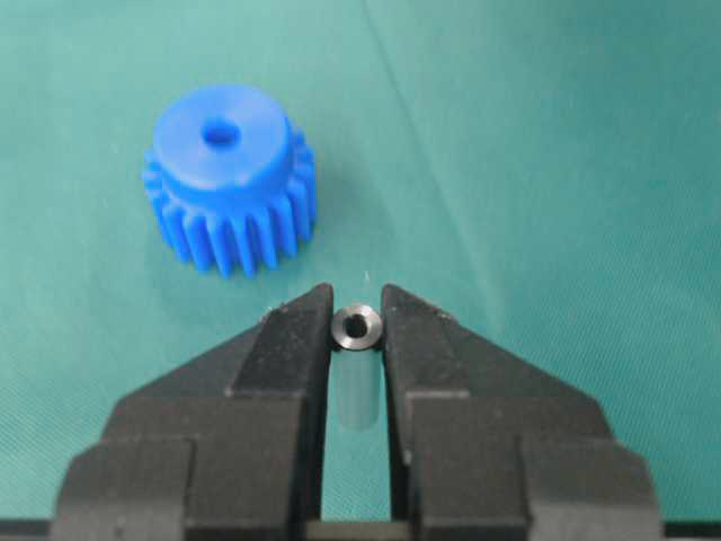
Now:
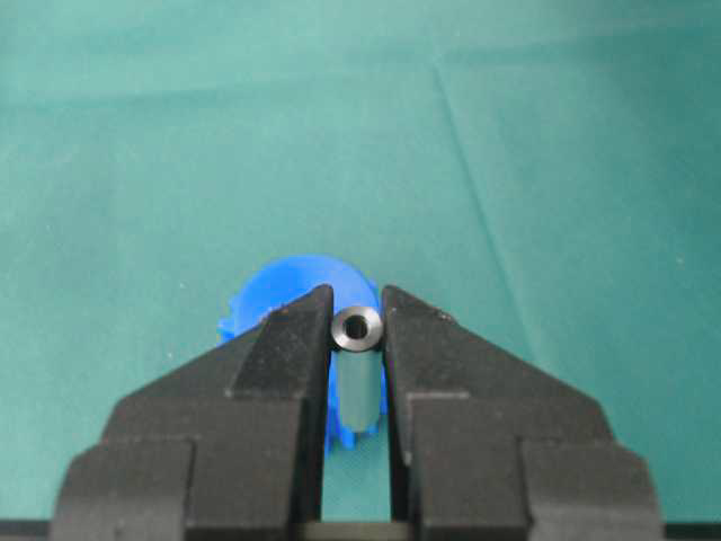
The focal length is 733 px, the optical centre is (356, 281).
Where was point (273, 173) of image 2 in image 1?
[199, 55]
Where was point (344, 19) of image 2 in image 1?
out of view
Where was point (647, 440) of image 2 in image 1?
[543, 247]
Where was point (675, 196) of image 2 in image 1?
[569, 56]
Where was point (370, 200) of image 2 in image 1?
[290, 72]
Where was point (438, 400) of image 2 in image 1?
on the gripper
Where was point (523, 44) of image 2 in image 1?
out of view
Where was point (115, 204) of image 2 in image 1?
[52, 87]
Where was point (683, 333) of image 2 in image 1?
[576, 162]
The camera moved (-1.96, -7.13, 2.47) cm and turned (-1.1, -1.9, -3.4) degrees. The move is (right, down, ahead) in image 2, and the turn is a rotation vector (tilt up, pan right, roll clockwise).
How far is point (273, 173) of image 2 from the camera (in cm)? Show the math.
Same point in image 1: (199, 55)
Lens distortion: small
With the camera's turn undone = (199, 55) rotated by (1.1, 1.9, 3.4) degrees = (237, 33)
Parallax in y = 33 − 173 = -140 px
Pixels from centre = 33 − 281 = -248 px
Depth = (focal length × move down − pixels from centre × move ahead) ÷ parallax = (733 × (-7.13) − (-248) × 2.47) ÷ (-140) = (-5226.29 − (-612.56)) ÷ (-140) = -4613.73 ÷ (-140) = 33.0 cm
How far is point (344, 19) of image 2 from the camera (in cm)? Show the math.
Same point in image 1: out of view, so can't triangulate
Estimated depth ≈ 38.8 cm
